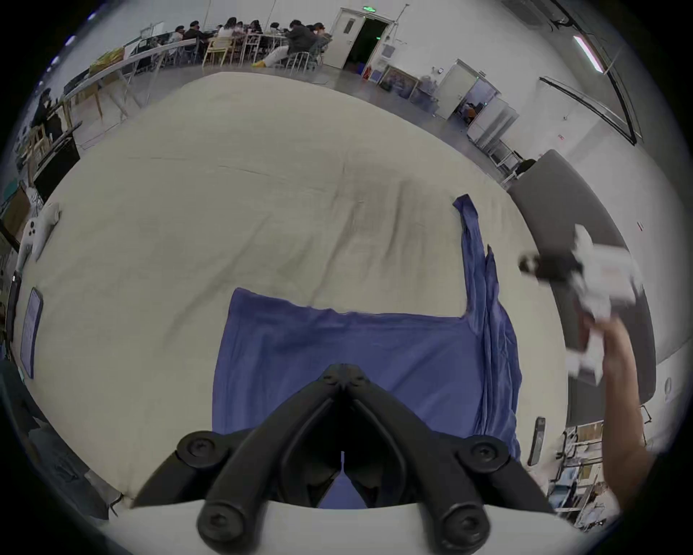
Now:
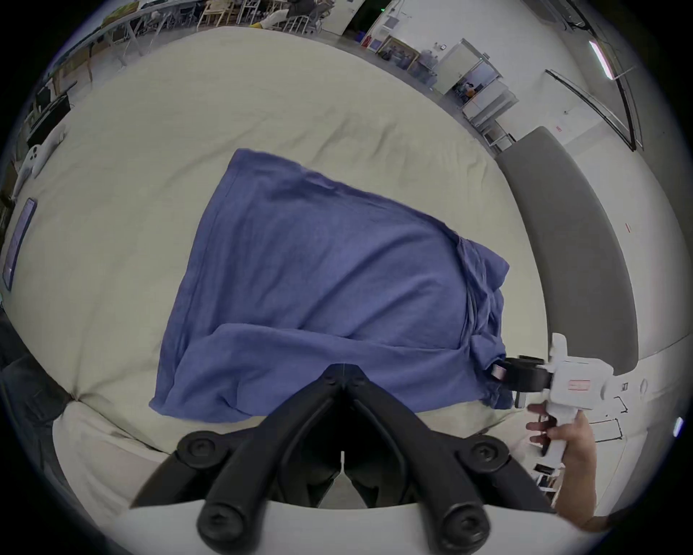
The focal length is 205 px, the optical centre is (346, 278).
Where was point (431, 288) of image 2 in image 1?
[447, 402]
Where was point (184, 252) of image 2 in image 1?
[206, 413]
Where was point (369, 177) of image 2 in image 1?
[385, 290]
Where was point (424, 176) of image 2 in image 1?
[443, 260]
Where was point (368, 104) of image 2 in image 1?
[378, 171]
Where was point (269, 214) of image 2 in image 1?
[281, 370]
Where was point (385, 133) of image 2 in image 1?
[399, 212]
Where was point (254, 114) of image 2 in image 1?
[249, 219]
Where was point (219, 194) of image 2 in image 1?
[226, 350]
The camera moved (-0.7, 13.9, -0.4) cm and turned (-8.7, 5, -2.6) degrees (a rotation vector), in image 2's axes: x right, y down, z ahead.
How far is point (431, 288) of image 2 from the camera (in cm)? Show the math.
Match in image 1: (447, 402)
Lens distortion: too large to triangulate
Depth ~ 29.8 cm
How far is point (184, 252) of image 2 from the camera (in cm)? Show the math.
Match in image 1: (206, 413)
Lens distortion: too large to triangulate
Depth ~ 16.4 cm
